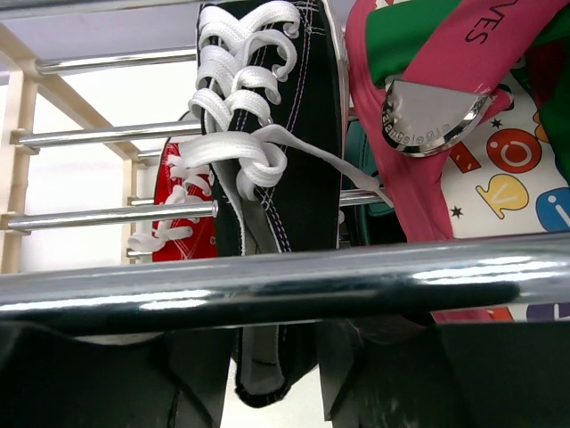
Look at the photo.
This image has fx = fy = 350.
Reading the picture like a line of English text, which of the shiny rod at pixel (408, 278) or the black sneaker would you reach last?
the shiny rod
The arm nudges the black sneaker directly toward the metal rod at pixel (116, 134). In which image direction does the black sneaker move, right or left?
left
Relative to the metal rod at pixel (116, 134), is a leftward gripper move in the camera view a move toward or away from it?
toward
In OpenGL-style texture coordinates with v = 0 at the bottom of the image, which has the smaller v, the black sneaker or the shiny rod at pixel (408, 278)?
the shiny rod
